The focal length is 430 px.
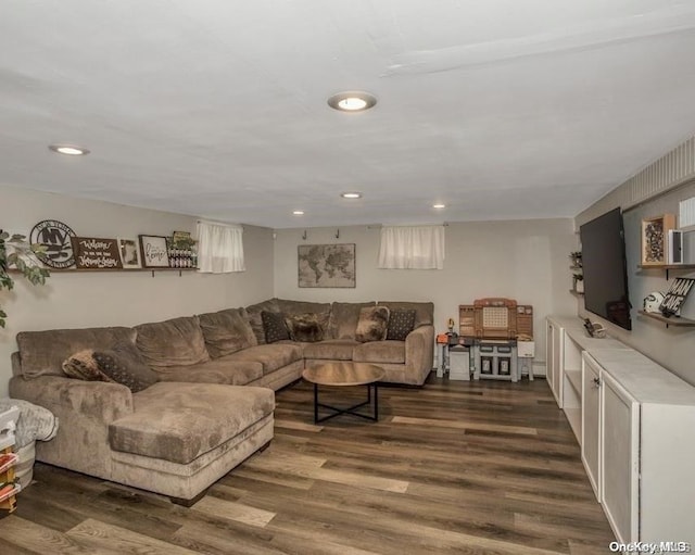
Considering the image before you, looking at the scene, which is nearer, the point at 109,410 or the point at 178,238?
the point at 109,410

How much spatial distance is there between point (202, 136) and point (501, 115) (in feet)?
4.31

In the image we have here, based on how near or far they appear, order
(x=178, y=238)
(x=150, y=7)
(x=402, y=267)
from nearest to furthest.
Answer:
(x=150, y=7) < (x=178, y=238) < (x=402, y=267)

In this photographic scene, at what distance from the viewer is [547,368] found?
5.07m

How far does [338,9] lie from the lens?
1023 millimetres

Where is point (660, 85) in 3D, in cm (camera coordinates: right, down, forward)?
(106, -65, 145)

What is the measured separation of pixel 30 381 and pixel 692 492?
392 centimetres

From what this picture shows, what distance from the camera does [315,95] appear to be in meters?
1.52

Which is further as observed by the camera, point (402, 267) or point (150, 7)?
point (402, 267)

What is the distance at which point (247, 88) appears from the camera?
4.78 feet

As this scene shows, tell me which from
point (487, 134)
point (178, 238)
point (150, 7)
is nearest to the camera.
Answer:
point (150, 7)

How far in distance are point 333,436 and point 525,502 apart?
62.5 inches

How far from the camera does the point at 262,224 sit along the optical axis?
6047 mm

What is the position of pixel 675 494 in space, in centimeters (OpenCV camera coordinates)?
(145, 96, 189)

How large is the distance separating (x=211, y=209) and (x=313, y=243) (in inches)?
89.4

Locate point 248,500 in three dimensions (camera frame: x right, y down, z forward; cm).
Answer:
(-61, 138, 265)

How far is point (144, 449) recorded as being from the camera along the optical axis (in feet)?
8.57

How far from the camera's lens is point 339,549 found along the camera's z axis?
2.19 meters

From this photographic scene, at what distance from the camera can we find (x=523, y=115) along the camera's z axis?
174 centimetres

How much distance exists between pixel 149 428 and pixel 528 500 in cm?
234

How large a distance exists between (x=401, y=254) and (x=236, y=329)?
2.42m

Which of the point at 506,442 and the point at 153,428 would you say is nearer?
the point at 153,428

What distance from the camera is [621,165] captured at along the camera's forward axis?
2602 millimetres
